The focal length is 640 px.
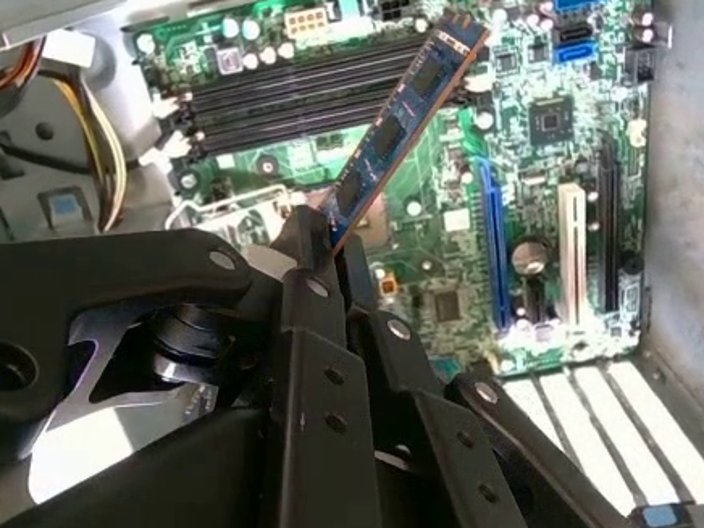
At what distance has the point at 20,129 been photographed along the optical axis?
0.330 metres

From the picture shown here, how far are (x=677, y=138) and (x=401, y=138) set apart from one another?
0.759ft

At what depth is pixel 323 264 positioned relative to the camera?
5.32 inches

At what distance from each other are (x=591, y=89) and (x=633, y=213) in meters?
0.076

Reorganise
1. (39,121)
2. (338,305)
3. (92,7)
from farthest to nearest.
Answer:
(39,121)
(92,7)
(338,305)

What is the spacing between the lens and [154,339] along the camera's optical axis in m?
0.103

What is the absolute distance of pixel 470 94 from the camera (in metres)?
0.312

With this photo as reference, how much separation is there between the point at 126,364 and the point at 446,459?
53 mm

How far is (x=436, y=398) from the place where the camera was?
101 mm

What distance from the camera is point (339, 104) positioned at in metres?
0.320

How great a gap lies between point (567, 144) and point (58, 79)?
0.857ft

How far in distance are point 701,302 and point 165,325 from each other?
30.6 cm

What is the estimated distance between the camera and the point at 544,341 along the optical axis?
39.9 centimetres

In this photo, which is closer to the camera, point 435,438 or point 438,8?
point 435,438

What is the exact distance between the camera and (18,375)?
0.069 metres

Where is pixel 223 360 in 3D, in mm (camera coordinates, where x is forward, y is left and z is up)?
(108, 22, -17)

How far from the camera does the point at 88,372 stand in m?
0.089

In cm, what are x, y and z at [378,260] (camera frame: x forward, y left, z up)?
(36.7, -1.5, 0.2)

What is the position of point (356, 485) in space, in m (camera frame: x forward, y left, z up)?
(0.074, 0.000, -0.026)

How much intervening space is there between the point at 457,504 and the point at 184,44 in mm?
282

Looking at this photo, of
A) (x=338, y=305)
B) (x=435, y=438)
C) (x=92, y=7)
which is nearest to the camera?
(x=435, y=438)

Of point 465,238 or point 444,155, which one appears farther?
point 465,238

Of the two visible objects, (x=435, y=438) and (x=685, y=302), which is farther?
(x=685, y=302)
